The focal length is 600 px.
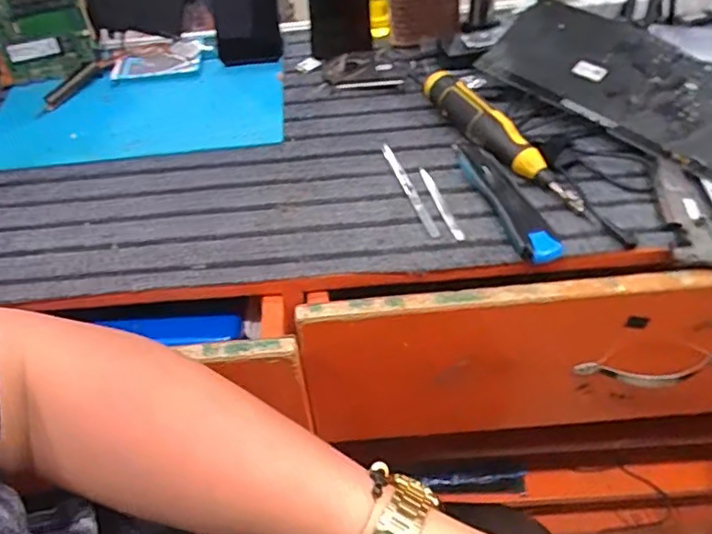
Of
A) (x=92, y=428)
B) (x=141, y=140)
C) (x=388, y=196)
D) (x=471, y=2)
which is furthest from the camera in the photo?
(x=471, y=2)

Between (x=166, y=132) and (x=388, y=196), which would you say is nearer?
(x=388, y=196)

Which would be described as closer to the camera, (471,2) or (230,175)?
(230,175)

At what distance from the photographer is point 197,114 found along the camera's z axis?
0.694 m

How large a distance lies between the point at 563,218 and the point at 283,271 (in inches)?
9.71

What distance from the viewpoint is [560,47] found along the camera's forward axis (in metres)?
0.652

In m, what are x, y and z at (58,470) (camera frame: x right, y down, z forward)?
(-0.171, 0.117, 0.337)

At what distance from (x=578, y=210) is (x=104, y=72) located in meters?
0.621

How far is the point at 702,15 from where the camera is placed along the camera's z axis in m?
0.767

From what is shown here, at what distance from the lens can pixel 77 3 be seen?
767mm

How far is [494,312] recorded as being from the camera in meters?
0.484

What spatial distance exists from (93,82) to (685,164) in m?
0.691

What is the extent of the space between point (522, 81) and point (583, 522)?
680 millimetres

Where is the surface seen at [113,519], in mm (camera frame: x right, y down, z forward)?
(-158, 164, 384)

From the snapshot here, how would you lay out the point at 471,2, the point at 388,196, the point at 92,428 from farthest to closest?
the point at 471,2 > the point at 388,196 > the point at 92,428

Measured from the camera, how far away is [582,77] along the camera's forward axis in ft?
2.045

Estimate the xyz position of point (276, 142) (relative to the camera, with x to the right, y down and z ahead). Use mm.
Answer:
(-86, -135, 646)

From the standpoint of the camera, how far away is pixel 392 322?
0.484 metres

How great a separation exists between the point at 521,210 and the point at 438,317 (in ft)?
0.444

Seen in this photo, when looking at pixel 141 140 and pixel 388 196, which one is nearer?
pixel 388 196

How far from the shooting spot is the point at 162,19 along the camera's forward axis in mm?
816

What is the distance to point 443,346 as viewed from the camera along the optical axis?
506 millimetres

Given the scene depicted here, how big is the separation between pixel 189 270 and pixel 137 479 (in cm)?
22.5
